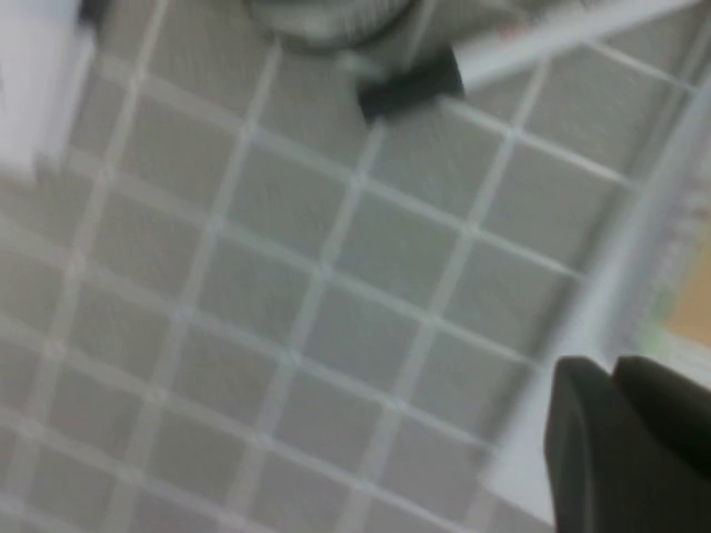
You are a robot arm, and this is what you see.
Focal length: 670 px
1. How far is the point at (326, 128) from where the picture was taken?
It's about 26.5 centimeters away.
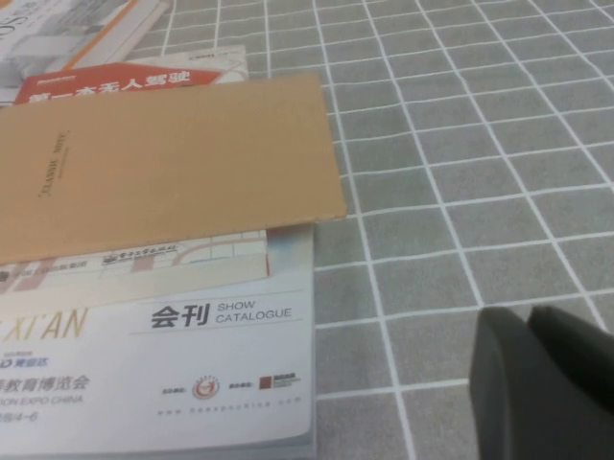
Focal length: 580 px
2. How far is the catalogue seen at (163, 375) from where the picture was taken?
It's about 24.0 centimeters away.
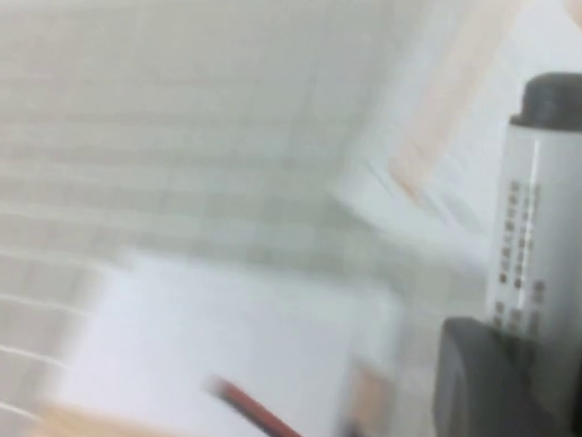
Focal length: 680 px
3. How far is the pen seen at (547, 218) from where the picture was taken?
It's about 10.4 centimeters away.
